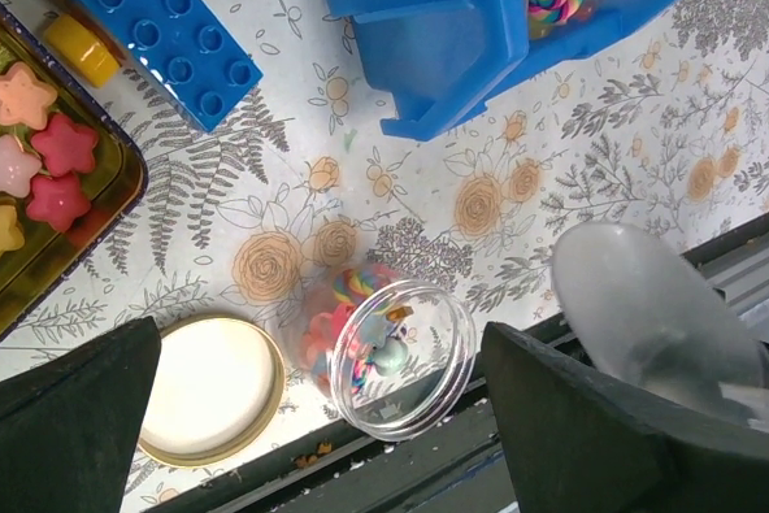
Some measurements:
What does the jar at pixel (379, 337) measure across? 9.9cm.
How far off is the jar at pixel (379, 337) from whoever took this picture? 29.5cm.
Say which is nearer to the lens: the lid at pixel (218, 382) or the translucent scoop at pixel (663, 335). The translucent scoop.
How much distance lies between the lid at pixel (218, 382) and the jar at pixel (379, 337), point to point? 8.9cm.
